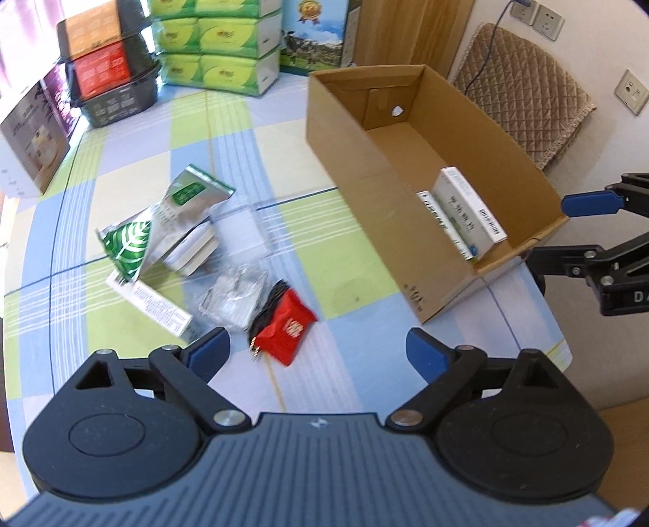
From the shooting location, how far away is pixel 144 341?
0.297 m

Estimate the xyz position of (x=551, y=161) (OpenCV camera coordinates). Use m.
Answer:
(0.617, -0.258, 0.597)

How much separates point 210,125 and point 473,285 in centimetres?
47.8

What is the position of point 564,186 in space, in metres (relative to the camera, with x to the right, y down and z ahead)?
(0.700, -0.204, 0.632)

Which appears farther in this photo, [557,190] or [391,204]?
[557,190]

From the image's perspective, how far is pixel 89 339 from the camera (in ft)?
0.937

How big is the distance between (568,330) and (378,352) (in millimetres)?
849

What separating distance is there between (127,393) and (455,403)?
8.6 cm

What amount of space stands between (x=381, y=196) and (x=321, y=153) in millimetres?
154

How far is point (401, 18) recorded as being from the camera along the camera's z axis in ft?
2.020

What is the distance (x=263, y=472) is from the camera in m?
0.044

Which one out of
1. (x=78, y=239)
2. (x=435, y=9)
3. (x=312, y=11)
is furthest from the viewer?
(x=435, y=9)

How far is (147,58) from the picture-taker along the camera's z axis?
1.354 ft

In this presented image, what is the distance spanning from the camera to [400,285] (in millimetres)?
351

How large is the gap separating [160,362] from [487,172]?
1.523 feet

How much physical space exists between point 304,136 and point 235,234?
0.215 m

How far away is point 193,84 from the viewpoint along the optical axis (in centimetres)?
52.3

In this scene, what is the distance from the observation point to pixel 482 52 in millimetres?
633

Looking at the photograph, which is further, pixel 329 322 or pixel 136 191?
pixel 136 191

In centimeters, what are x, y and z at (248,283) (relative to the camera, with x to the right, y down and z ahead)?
(-8.0, 2.9, 33.5)

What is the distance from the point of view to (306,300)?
339 mm

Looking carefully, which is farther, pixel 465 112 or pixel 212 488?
pixel 465 112

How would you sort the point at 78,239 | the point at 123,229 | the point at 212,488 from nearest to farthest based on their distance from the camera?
the point at 212,488 < the point at 123,229 < the point at 78,239
